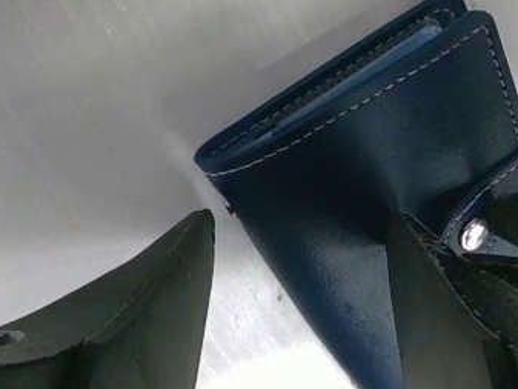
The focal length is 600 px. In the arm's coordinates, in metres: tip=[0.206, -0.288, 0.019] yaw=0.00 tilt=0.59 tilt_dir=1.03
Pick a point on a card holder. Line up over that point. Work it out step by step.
Card holder: pixel (371, 163)
Spot straight below the gripper: (298, 225)
Offset right in the image ≈ 0.017 m
Offset up in the image ≈ 0.015 m
Image right, in the arm's axes = (cos(yaw), sin(yaw)) = (cos(0.00), sin(0.00)) = (1.000, 0.000)
Image up, in the arm's axes = (-sin(yaw), cos(yaw)) = (0.000, 1.000)
Move = offset right × image right + offset up × image up = 0.017 × (1.000, 0.000) + 0.015 × (0.000, 1.000) = (0.017, 0.015) m
Target = tip + move = (0.206, -0.288) + (0.017, 0.015) = (0.223, -0.273) m
Distance to move = √(0.017² + 0.015²) = 0.023 m
Already lined up (within 0.02 m)? 0.023 ≥ 0.02, so no
